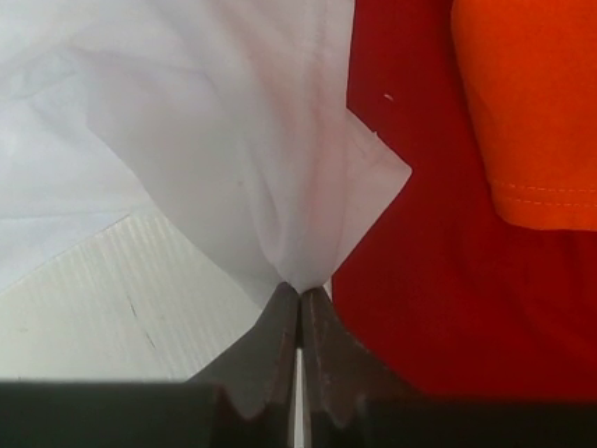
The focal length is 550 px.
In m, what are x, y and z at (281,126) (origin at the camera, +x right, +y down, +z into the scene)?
(-0.007, -0.040, 0.227)

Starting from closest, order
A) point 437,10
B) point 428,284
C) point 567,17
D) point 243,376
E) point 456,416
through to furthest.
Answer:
point 456,416 → point 243,376 → point 567,17 → point 437,10 → point 428,284

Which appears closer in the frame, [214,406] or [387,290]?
[214,406]

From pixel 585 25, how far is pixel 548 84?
0.070 feet

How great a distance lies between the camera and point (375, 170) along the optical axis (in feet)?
0.755

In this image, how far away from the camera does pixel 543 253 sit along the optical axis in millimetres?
226

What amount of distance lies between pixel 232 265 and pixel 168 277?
0.031 metres

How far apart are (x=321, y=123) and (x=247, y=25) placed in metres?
0.051

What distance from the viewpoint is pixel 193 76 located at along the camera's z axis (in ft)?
0.774

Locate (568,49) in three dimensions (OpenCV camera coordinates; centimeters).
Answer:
(9.3, -6.0, 18.6)

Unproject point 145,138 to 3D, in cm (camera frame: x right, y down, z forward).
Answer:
(-6.8, -3.8, 24.2)

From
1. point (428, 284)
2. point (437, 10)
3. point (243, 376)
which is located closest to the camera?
point (243, 376)

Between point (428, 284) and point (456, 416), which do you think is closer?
point (456, 416)

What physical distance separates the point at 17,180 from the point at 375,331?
0.177m

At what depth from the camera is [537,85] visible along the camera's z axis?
193 mm

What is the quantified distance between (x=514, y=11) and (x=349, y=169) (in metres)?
0.085

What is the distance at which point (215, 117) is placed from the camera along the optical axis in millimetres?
236

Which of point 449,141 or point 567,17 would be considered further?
point 449,141

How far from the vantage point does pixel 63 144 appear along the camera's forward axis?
0.247m

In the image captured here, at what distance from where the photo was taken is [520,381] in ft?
0.778

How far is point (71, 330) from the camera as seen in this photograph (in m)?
0.260

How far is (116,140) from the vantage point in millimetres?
244
